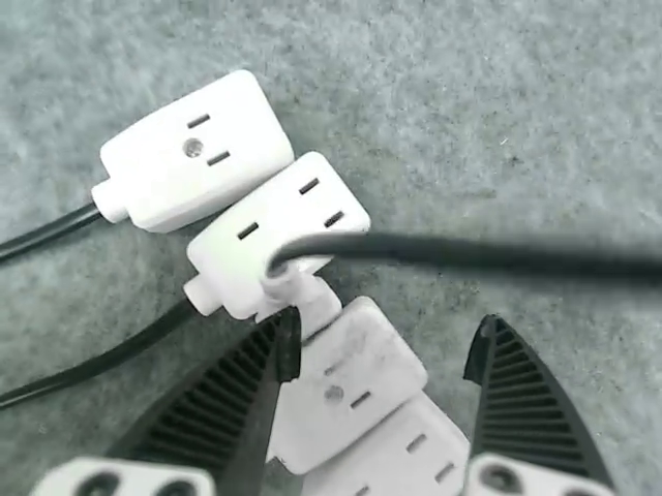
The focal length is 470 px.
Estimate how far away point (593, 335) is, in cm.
16.4
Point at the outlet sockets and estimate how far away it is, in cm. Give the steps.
Location: (274, 233)
Opposite edges: (196, 307), (342, 182)
Size in the image = √((342 - 196)² + (307 - 182)²) = 192 px
Real size ≈ 5.6 cm
Distance = focal length · real size / size in the image = 470 · 5.6 / 192 = 13.7 cm
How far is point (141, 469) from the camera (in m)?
0.072
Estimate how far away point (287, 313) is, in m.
0.125
